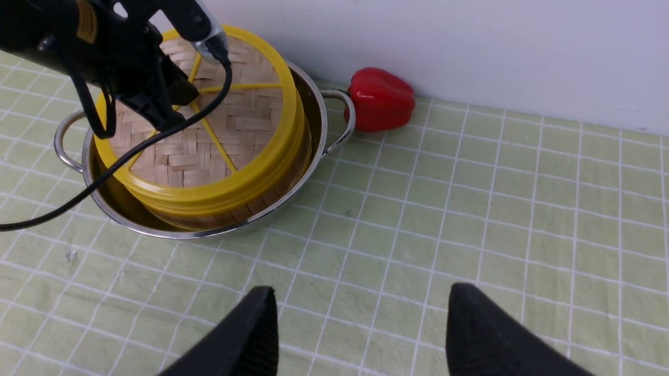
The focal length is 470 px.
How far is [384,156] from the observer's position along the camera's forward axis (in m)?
0.60

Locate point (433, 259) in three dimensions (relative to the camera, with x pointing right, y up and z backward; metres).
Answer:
(0.098, -0.070, -0.524)

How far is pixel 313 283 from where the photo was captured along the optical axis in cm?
51.6

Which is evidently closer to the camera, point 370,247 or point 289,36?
point 370,247

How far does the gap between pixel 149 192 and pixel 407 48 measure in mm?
349

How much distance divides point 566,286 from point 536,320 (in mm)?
53

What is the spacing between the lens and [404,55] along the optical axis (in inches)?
23.72

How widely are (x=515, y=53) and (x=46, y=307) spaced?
1.960ft

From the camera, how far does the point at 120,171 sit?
50.6 centimetres

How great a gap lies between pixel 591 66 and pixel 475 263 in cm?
26.3

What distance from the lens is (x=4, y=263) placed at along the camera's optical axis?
549 millimetres

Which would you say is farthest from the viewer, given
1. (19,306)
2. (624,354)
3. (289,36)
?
(289,36)

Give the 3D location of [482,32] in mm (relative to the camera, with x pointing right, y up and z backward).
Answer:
(158, 188, -544)

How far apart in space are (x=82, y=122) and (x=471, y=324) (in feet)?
2.33

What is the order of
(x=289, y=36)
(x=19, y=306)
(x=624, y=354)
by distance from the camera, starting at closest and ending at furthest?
(x=624, y=354) → (x=19, y=306) → (x=289, y=36)

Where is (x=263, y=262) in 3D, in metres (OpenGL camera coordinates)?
(-0.091, -0.074, -0.533)

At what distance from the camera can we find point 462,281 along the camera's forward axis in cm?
50.9

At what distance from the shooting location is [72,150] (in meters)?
0.64

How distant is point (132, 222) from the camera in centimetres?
48.1

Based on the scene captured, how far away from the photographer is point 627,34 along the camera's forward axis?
19.61 inches

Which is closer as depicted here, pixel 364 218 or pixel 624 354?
pixel 624 354

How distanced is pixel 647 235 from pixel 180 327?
0.52 metres

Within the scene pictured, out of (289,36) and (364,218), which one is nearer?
(364,218)
